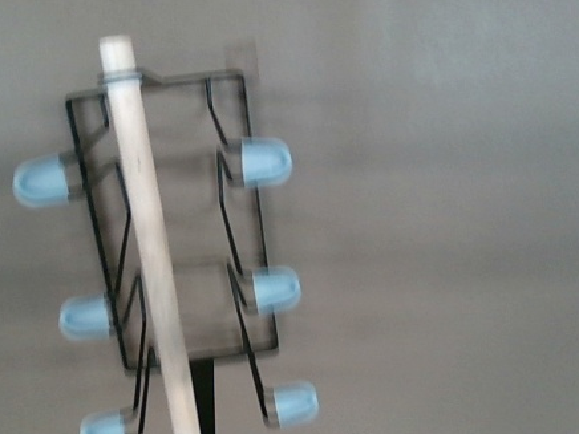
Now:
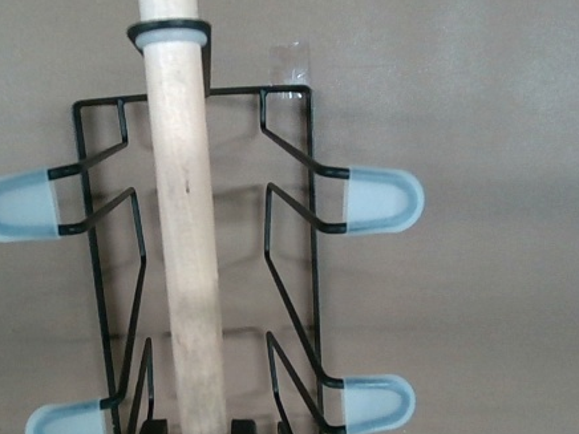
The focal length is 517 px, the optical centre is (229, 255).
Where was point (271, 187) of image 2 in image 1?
[219, 154]
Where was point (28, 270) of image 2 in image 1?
[45, 221]
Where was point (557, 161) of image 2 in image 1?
[449, 127]
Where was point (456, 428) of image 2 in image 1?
[377, 335]
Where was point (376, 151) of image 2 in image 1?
[306, 123]
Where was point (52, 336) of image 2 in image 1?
[66, 271]
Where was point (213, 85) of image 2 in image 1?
[178, 76]
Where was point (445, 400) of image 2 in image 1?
[368, 314]
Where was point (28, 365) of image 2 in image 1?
[49, 293]
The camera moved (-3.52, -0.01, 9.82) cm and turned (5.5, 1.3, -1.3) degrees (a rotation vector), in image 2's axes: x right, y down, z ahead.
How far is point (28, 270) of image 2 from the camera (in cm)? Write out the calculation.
In image 1: (45, 221)
Lens distortion: small
Without the rotation = (45, 221) rotated by (-5.5, -1.3, 1.3) degrees = (32, 266)
Parallax in x = 32 − 28 = 4 px, too small to triangulate
Estimated depth ≈ 30.9 cm
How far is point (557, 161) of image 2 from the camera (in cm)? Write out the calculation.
In image 1: (449, 127)
Lens distortion: small
Without the rotation = (449, 127) rotated by (-5.5, -1.3, 1.3) degrees = (434, 184)
Parallax in x = 434 − 557 = -123 px
Pixels from centre = 434 − 229 = 205 px
Depth = (focal length × move right − pixels from centre × move ahead) ÷ parallax = (517 × (-3.52) − 205 × 9.82) ÷ (-123) = (-1819.84 − 2013.1) ÷ (-123) = -3832.94 ÷ (-123) = 31.2 cm
